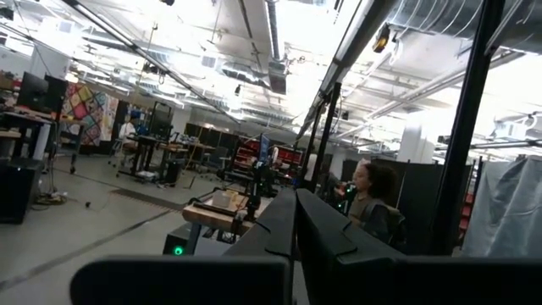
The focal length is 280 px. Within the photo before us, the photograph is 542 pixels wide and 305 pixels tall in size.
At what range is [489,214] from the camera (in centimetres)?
238.0

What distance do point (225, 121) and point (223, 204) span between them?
3.913 m

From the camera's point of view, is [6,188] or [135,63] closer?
[6,188]

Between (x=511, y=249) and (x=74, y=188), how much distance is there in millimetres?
5288

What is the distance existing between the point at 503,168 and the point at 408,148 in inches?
95.92

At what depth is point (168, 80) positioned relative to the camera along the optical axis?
5.625 metres

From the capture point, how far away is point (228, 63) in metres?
5.118

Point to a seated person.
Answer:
(371, 203)

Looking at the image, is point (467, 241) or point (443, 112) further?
point (443, 112)

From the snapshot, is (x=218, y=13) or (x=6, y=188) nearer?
(x=6, y=188)

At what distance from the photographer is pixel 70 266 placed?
2219 millimetres

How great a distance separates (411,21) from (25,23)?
241.96 inches

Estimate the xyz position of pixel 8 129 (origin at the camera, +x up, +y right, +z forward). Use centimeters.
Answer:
(31.1, -322.6, 330.5)

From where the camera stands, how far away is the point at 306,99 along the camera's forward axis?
5.377 m

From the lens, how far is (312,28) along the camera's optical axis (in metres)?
3.354

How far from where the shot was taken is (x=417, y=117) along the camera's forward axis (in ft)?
15.355

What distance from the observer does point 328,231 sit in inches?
2.72

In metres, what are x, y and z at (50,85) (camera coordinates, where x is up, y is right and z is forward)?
(0.955, -3.090, 3.764)
